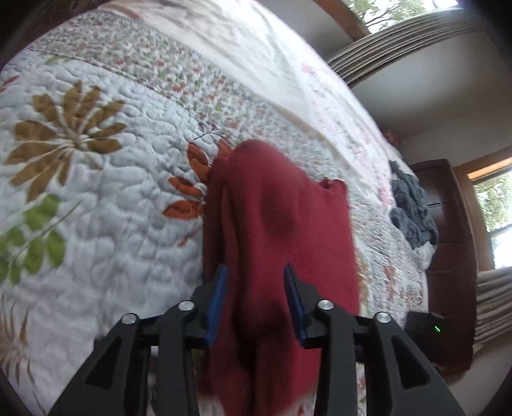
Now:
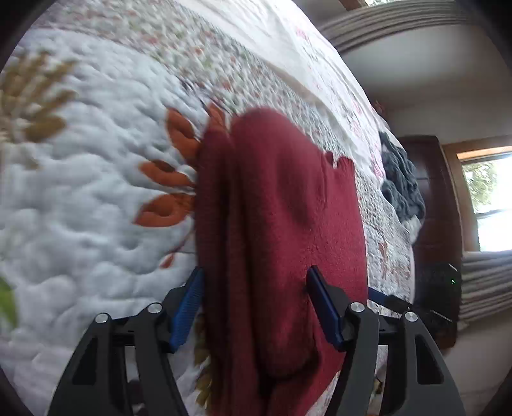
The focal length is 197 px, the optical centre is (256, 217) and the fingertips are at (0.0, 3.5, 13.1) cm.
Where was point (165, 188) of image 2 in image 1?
[185, 196]
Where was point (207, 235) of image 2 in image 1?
[211, 232]
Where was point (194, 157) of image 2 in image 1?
[206, 177]
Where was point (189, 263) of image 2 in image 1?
[197, 248]
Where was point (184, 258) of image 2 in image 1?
[193, 244]
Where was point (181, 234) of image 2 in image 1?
[193, 226]
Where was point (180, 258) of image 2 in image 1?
[190, 243]
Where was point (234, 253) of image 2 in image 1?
[225, 248]
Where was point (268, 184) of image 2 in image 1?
[253, 199]
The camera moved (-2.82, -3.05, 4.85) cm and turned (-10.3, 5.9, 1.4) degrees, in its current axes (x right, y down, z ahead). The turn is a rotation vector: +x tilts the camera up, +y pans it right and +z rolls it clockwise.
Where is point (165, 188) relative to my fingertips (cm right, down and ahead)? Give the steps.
Match in image 1: (185, 196)
Lens distortion: small
With the camera's turn undone = (185, 196) rotated by (10.3, -5.9, -1.4) degrees = (157, 159)
Parallax in y = 159 - 188 = -29 px
Pixels from centre = 159 - 217 = -58 px
Depth = (focal length * move down - pixels from centre * move ahead) / parallax = (197 * (-3.05) - (-58) * 4.85) / (-29) = (-600.85 - (-281.3)) / (-29) = -319.55 / (-29) = 11.0 cm
Right of the camera: about -5.5 cm
Down from the camera: about -1.8 cm
From the fingertips = (right, down, depth) - fingertips = (-5.5, -1.8, 11.0) - (0.0, 3.5, 13.1) = (-5.5, -5.3, -2.1) cm
Between the fingers? no
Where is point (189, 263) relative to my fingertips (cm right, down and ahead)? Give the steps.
Match in image 1: (197, 248)
Lens distortion: small
With the camera's turn undone = (197, 248) rotated by (10.3, -5.9, -1.4) degrees = (175, 214)
Parallax in y = 214 - 263 = -49 px
Pixels from centre = 214 - 217 = -3 px
Depth = (focal length * move down - pixels from centre * move ahead) / parallax = (197 * (-3.05) - (-3) * 4.85) / (-49) = (-600.85 - (-14.55)) / (-49) = -586.3 / (-49) = 12.0 cm
Right of the camera: about -4.3 cm
Down from the camera: about 2.9 cm
From the fingertips = (right, down, depth) - fingertips = (-4.3, 2.9, 12.0) - (0.0, 3.5, 13.1) = (-4.3, -0.6, -1.1) cm
Between the fingers? maybe
